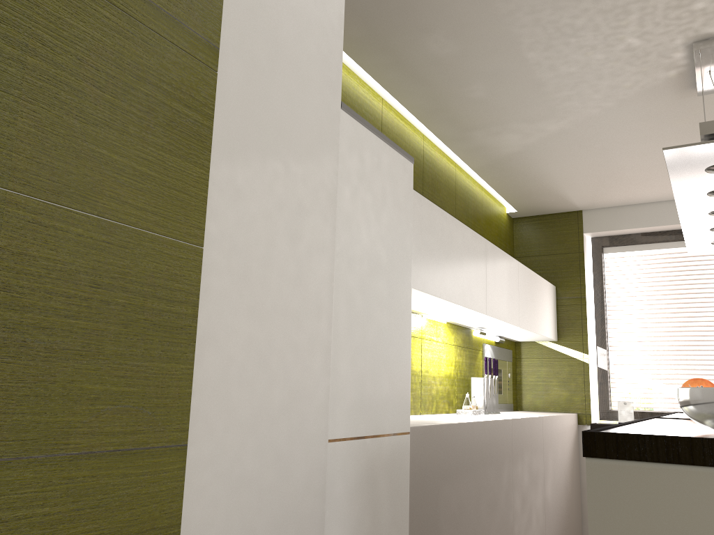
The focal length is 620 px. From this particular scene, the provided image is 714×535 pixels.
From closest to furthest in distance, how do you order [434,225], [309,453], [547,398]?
[309,453]
[434,225]
[547,398]

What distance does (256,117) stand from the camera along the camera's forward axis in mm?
1539

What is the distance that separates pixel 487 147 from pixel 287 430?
2629 mm

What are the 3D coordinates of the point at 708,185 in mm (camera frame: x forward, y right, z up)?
(2283, 1296, 303)

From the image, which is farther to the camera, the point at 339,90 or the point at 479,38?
the point at 479,38

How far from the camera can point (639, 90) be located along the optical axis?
2982 mm

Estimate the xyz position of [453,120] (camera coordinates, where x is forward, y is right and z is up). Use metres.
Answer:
(3.37, 0.53, 0.80)

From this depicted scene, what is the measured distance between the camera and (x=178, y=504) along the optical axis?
1.23 metres

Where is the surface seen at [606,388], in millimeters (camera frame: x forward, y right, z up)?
(4748, 1914, -929)

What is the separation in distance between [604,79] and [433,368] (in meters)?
1.75

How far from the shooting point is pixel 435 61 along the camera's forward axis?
2.78 metres

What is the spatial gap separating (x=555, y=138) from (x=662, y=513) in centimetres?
270

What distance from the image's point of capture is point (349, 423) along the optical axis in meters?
1.82

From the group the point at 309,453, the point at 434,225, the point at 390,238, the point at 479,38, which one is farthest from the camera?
the point at 434,225

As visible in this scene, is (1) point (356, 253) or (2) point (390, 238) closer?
(1) point (356, 253)

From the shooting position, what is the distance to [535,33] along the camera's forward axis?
8.34ft

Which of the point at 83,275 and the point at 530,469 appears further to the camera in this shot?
the point at 530,469

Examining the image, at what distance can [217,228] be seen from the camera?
1388 mm

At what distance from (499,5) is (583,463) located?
3501mm

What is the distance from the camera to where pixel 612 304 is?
488 centimetres

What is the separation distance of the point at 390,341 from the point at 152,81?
117cm

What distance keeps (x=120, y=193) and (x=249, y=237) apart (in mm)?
378

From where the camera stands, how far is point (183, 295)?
4.21 ft
